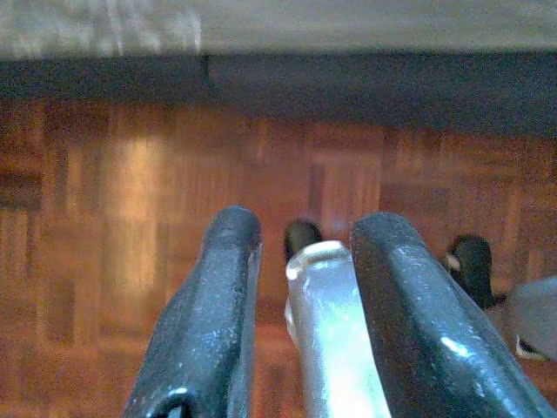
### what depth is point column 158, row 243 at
0.677 m

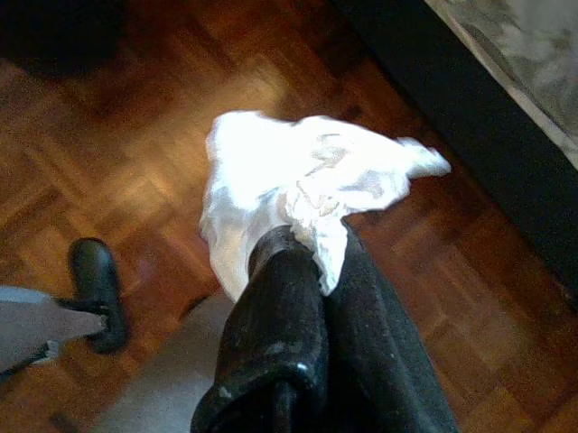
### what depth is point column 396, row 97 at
0.675 m

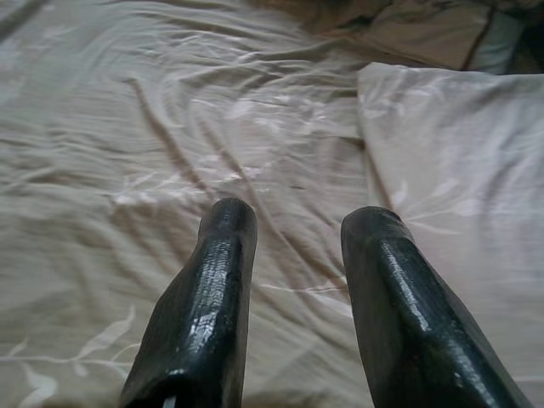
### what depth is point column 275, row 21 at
0.736 m

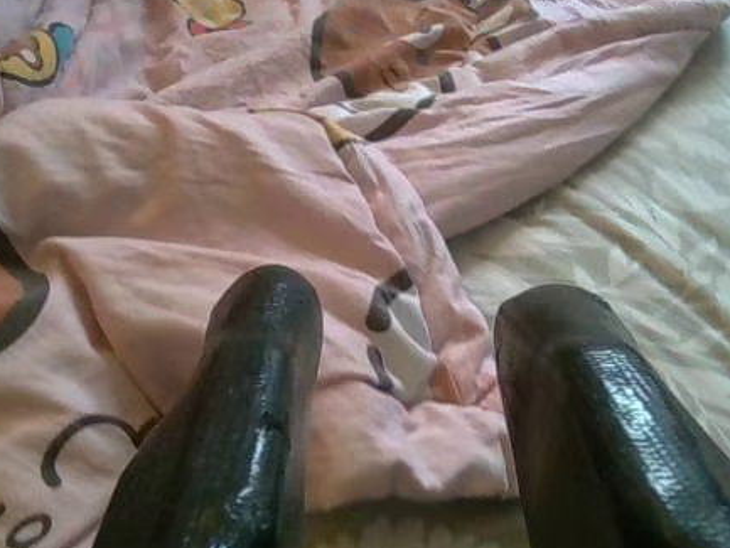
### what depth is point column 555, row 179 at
0.450 m

